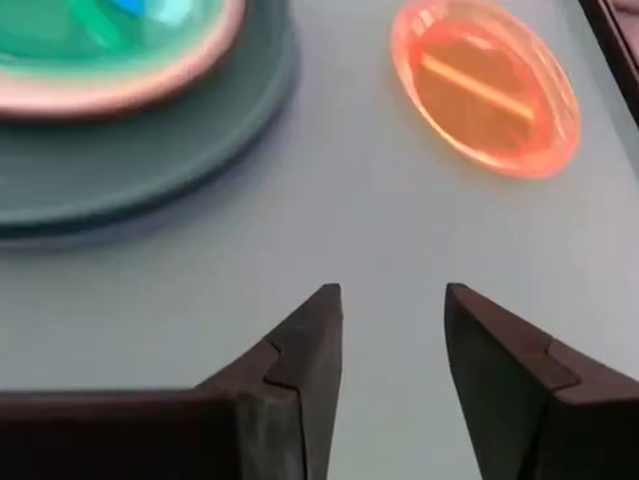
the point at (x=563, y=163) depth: 11.8 inches.
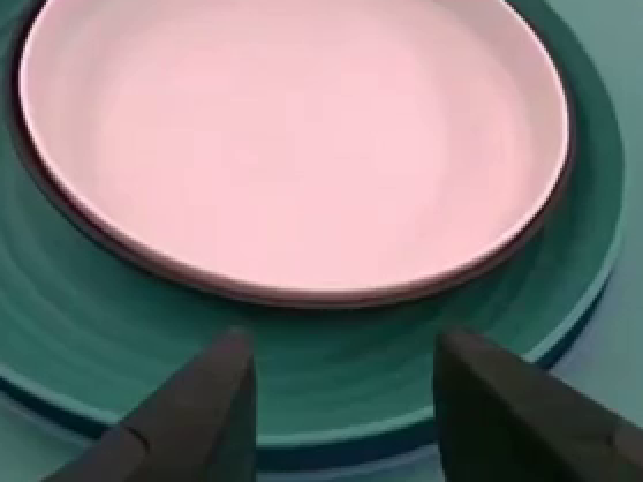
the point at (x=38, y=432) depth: 8.1 inches.
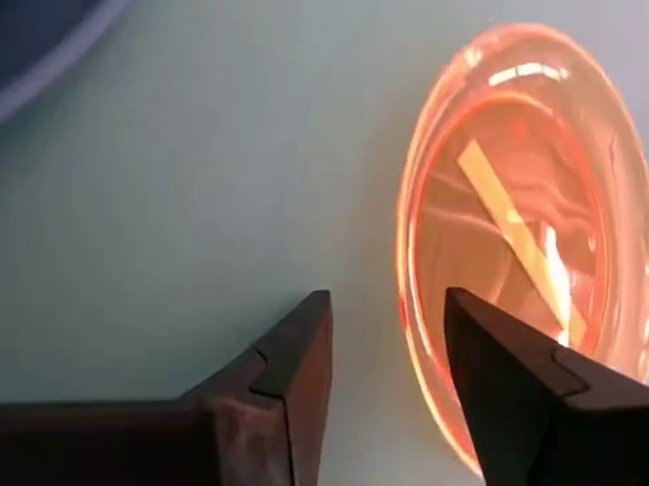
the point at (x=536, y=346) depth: 2.8 inches.
